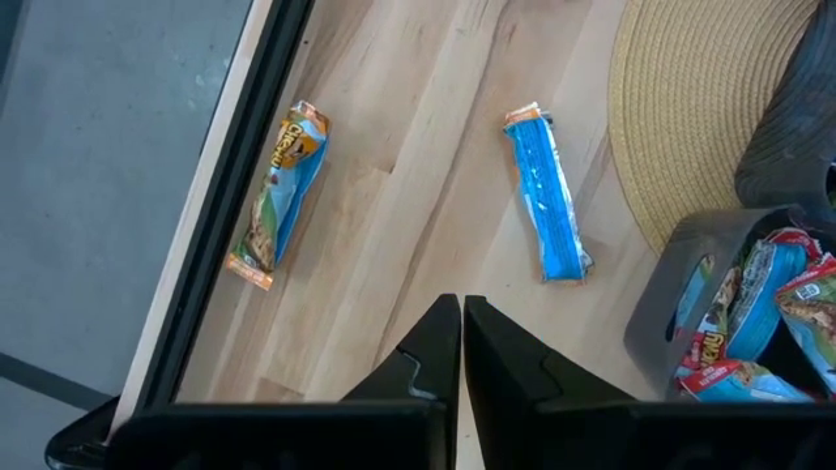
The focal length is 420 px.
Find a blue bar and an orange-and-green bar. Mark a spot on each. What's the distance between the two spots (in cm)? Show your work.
Blue bar: pixel (549, 213), depth ≈ 28.3 cm
Orange-and-green bar: pixel (278, 193), depth ≈ 29.0 cm
Gap in the image plane ≈ 18.4 cm
Depth gap = 29.0 − 28.3 = 0.7 cm
Total distance = √(gap in the image plane² + depth gap²) = √(18.4² + 0.7²) = 18.4 cm
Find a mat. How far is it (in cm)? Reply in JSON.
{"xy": [679, 118], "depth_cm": 29.8}
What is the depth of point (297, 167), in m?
0.296
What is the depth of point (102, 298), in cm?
121.7
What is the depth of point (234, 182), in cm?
30.0
